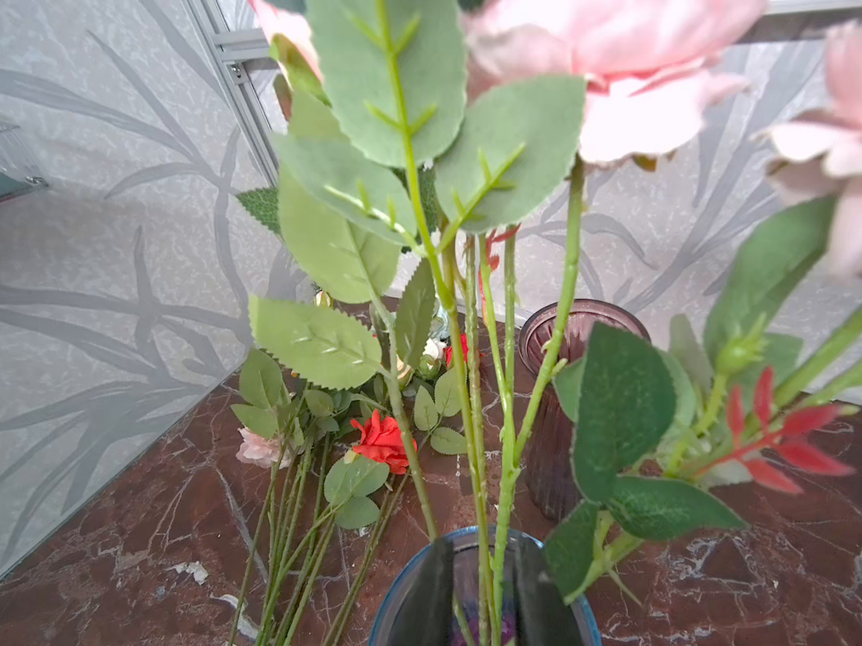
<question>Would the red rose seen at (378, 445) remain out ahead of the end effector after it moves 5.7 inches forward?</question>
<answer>Yes.</answer>
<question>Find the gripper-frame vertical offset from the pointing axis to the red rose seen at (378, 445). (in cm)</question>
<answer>The gripper's vertical error to the red rose seen at (378, 445), expressed in its own frame, is 20.6 centimetres down.</answer>
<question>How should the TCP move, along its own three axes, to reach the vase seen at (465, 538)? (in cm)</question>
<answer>Using the gripper's own axes, the move from the fingertips to the vase seen at (465, 538) is 0.5 centimetres to the left, 8.6 centimetres down and 6.8 centimetres forward.</answer>
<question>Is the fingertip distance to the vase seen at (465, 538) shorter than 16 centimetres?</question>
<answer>Yes.</answer>
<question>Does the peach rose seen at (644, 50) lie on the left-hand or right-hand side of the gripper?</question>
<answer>Right, I think.</answer>
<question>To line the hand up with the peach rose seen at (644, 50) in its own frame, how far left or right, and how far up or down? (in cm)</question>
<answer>Move the gripper 3.4 centimetres to the right and 10.2 centimetres up.</answer>
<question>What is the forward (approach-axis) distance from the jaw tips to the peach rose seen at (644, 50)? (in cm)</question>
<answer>2.9 centimetres.</answer>
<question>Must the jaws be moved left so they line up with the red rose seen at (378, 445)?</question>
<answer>Yes.</answer>
